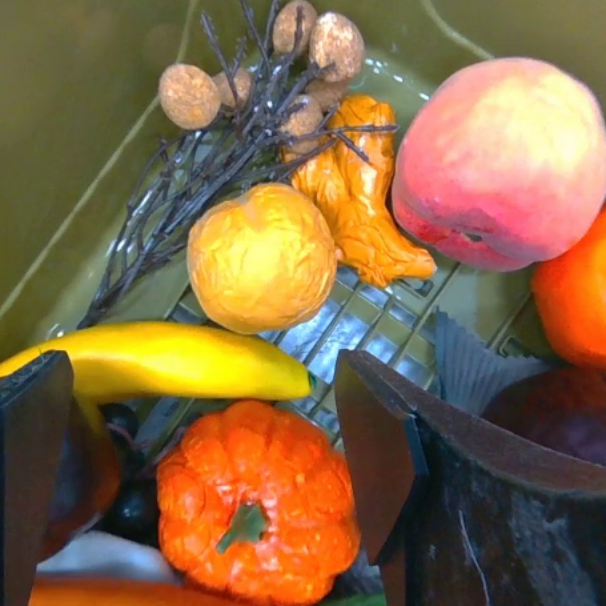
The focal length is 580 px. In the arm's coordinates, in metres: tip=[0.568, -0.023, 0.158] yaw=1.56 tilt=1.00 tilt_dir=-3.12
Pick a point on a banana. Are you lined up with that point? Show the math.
Banana: pixel (168, 360)
Where the gripper would land if lowered straight down: (218, 361)
Gap right in the image ~ -0.020 m
Gap up in the image ~ 0.001 m
Image right, in the arm's axes = (cos(yaw), sin(yaw)) = (cos(1.56), sin(1.56)) = (0.011, 1.000)
Image up, in the arm's axes = (-sin(yaw), cos(yaw)) = (-1.000, 0.011)
Move = gap right * image right + gap up * image up = -0.020 * (0.011, 1.000) + 0.001 * (-1.000, 0.011) = (-0.001, -0.020) m
Target = tip + move = (0.568, -0.023) + (-0.001, -0.020) = (0.567, -0.043) m
Distance to move = sqrt((-0.001)**2 + (-0.020)**2) = 0.02002 m
Lined up (within 0.02 m)? 0.02002 >= 0.02, so no
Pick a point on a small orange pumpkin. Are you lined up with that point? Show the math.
Small orange pumpkin: pixel (255, 506)
Where the gripper would land if lowered straight down: (218, 361)
Gap right in the image ~ 0.013 m
Gap up in the image ~ -0.051 m
Image right, in the arm's axes = (cos(yaw), sin(yaw)) = (cos(1.56), sin(1.56)) = (0.011, 1.000)
Image up, in the arm's axes = (-sin(yaw), cos(yaw)) = (-1.000, 0.011)
Move = gap right * image right + gap up * image up = 0.013 * (0.011, 1.000) + (-0.051) * (-1.000, 0.011) = (0.051, 0.012) m
Target = tip + move = (0.568, -0.023) + (0.051, 0.012) = (0.619, -0.011) m
Distance to move = sqrt(0.051**2 + 0.012**2) = 0.052 m
Lined up (within 0.02 m)? 0.052 >= 0.02, so no
